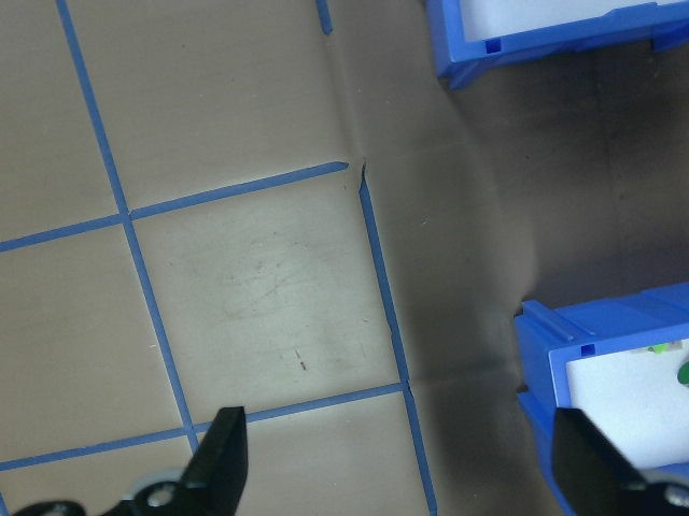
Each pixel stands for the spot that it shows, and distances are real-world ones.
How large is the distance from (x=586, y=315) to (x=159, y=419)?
0.444m

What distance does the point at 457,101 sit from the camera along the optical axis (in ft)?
1.549

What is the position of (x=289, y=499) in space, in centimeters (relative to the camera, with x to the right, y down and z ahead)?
(-6.6, 26.5, 54.7)

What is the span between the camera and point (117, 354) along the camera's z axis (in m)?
0.524

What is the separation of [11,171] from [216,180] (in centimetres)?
20.7

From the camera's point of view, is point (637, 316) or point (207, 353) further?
point (207, 353)

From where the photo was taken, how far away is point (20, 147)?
1.613ft

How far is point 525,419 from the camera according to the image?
52.2cm

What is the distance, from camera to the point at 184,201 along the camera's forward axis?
0.496m

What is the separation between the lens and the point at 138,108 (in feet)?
1.582

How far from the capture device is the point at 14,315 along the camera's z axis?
521mm

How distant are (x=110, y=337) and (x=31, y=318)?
0.278 feet

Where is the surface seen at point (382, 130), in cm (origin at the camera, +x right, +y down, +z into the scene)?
(3.2, -12.3, 47.9)

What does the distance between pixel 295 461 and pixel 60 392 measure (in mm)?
263

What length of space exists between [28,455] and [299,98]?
0.486 meters

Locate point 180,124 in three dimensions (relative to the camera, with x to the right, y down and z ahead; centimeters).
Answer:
(-16.4, -13.1, 48.3)

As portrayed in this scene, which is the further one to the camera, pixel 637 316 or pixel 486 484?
pixel 486 484

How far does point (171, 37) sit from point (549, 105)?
0.363m

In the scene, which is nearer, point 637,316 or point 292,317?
point 637,316

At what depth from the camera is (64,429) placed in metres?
0.540

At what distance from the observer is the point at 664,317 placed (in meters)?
0.401
